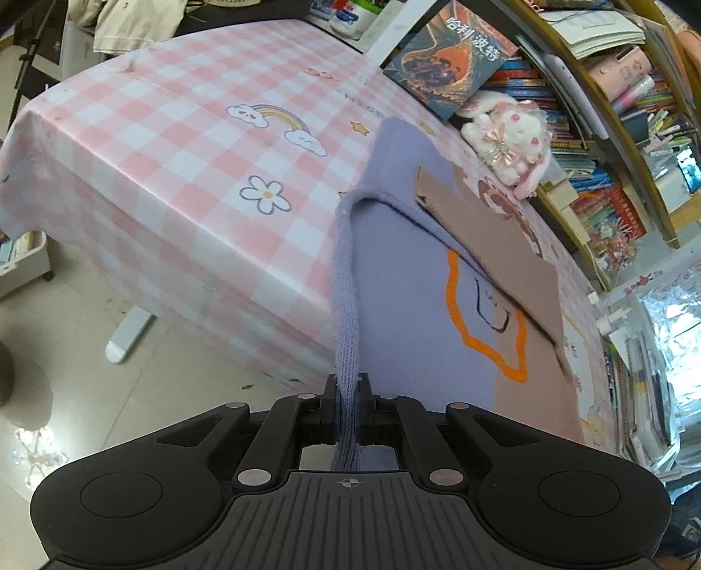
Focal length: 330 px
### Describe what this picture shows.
A black gripper holds the edge of a folded purple and brown garment on a table with a pink checked cover, beside shelves packed with books and other items.

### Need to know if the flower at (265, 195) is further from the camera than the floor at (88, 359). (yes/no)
No.

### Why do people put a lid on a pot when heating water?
A lid keeps the heat in, so the water boils faster.

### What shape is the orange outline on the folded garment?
It is a rounded U shape, open at one end.

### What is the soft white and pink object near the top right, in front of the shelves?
A plush rabbit toy

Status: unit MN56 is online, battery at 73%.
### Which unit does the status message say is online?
The unit that is online is MN56.

